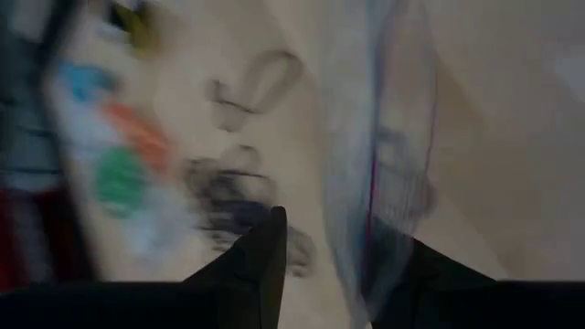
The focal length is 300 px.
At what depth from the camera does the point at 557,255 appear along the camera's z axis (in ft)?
0.581

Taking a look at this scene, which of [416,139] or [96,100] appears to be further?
[96,100]

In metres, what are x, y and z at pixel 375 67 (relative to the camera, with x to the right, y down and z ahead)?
(0.063, -0.078, 0.231)

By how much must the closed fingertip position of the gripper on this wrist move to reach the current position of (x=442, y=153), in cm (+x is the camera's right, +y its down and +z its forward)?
(9.5, -2.8, 9.9)

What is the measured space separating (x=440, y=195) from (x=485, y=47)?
0.337 feet

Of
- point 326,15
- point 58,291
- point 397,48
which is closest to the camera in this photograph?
point 58,291

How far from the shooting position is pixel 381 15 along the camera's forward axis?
8.93 inches

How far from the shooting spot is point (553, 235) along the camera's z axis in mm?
178

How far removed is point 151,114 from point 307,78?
0.778ft

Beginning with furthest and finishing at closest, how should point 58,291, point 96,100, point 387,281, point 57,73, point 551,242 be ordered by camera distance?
point 57,73
point 96,100
point 551,242
point 387,281
point 58,291

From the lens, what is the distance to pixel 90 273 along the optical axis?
49.3 cm

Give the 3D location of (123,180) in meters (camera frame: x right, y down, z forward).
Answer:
(-0.239, 0.019, 0.412)

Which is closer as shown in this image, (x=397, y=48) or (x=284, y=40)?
(x=397, y=48)

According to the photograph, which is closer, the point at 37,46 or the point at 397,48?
the point at 397,48

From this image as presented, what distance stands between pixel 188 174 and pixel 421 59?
0.272 meters

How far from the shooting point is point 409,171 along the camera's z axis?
0.221 m

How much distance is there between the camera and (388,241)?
7.6 centimetres

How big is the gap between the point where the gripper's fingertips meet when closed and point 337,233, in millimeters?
146

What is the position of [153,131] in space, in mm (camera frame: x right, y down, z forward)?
(-185, -47, 386)

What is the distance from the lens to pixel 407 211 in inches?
8.75

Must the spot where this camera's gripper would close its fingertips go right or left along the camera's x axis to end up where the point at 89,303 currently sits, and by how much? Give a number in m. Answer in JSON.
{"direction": "left", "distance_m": 0.035}

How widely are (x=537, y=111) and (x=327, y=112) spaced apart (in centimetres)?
14.2

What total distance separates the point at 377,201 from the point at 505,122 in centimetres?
10.0

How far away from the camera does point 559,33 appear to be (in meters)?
0.173

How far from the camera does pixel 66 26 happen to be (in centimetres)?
50.3

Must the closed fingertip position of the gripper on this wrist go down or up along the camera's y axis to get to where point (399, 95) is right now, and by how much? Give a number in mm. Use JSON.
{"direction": "up", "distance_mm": 73}
